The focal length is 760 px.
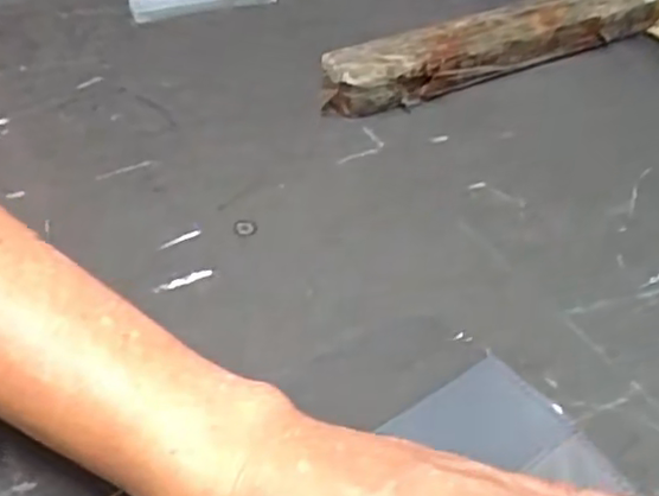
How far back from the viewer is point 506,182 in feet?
1.45

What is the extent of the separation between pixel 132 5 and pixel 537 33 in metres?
0.30

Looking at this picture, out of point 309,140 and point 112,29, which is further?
point 112,29

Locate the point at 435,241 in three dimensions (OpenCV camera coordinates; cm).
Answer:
(5.5, -0.3, 39.7)

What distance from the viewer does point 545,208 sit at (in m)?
0.43

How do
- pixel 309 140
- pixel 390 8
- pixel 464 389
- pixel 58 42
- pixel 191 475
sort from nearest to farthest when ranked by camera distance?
pixel 191 475
pixel 464 389
pixel 309 140
pixel 58 42
pixel 390 8

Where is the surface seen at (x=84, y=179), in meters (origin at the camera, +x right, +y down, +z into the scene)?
(-0.137, -0.038, 0.431)

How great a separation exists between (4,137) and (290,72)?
0.19 metres

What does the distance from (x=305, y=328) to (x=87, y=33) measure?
1.081 ft

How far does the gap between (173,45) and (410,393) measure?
33.9 cm

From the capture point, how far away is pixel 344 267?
0.38 metres

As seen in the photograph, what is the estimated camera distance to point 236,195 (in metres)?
0.42

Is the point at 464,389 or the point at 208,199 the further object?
the point at 208,199

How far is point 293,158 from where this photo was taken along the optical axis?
1.481 ft

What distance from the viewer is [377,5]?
0.63 metres

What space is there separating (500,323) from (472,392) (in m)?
0.05

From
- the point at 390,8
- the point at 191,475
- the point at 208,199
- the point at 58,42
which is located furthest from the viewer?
the point at 390,8

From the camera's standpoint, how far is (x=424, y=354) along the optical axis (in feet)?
1.10

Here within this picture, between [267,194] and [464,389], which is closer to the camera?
[464,389]

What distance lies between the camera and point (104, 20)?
1.900ft

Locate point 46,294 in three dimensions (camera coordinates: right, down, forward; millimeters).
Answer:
(-95, 16, 257)

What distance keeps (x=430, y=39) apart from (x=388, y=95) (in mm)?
52

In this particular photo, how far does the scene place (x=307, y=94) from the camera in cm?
50.2
